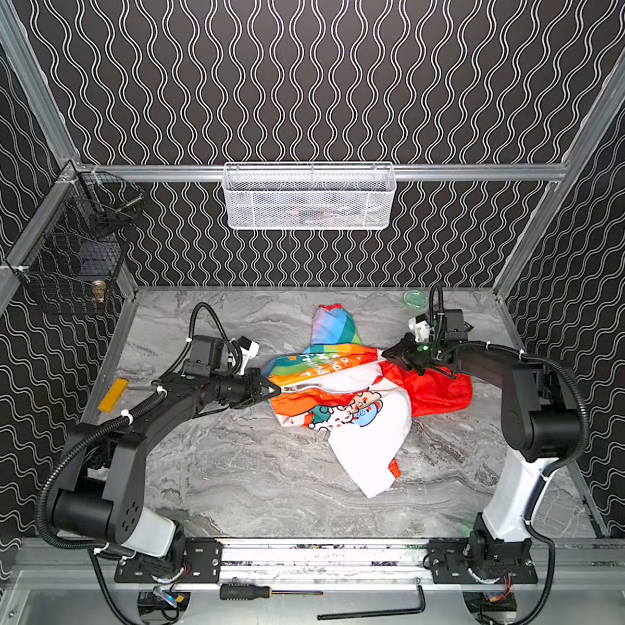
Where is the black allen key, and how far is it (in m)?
(421, 588), 0.724 m
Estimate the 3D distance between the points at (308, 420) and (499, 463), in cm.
44.4
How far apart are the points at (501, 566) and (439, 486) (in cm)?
18.8
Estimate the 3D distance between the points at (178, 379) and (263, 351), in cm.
41.4
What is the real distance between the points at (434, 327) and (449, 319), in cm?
3.7
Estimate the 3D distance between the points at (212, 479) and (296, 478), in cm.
18.7
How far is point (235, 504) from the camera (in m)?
0.830
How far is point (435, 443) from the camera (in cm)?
91.1
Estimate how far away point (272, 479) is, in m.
0.861
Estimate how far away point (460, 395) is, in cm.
94.8
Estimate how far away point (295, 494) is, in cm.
84.2
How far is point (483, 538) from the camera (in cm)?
67.0
